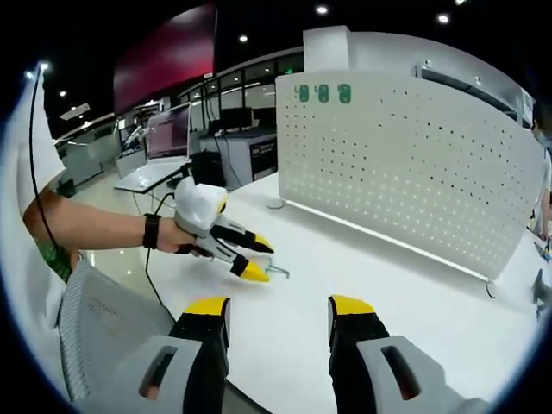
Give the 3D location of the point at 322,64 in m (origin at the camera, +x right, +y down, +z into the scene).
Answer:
(0.627, -2.169, 1.933)

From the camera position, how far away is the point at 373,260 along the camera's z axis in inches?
13.16

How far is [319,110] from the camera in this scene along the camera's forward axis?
14.26 inches

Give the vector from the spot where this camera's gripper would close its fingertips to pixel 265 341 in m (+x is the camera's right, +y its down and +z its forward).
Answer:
(-0.031, 0.125, 0.083)

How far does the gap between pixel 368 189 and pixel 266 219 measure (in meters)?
0.268

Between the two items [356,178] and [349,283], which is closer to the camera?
[349,283]

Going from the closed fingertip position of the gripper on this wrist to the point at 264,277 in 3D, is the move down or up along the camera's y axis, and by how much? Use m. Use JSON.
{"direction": "down", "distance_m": 0.047}

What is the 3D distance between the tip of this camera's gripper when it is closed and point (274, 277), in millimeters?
200

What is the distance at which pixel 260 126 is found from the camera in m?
3.363

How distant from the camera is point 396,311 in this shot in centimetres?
22.5

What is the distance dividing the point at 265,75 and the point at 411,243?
438.1 centimetres

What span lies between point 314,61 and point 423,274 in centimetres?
294.0

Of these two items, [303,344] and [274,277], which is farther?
[274,277]

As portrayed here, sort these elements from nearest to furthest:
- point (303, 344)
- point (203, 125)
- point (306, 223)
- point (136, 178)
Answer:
point (303, 344), point (306, 223), point (136, 178), point (203, 125)

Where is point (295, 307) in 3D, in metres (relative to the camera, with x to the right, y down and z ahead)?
(0.026, 0.148, 0.260)

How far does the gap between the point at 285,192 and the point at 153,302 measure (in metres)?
0.449

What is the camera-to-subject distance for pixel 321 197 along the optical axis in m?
0.469

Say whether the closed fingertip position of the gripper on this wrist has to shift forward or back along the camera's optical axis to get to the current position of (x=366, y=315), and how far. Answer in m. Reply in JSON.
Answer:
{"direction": "back", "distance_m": 0.054}

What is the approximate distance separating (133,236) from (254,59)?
183.66 inches

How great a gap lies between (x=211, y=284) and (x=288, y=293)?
140mm

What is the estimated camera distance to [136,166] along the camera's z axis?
2.927 metres

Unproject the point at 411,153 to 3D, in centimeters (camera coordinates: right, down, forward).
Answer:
(26.1, -11.9, 27.4)

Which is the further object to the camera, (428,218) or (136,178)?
(136,178)

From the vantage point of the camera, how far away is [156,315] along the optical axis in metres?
0.214

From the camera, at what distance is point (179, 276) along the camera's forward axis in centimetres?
31.0

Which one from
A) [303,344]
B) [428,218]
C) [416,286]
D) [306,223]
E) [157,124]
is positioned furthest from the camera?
[157,124]

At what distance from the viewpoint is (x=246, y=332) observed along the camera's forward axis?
0.731ft
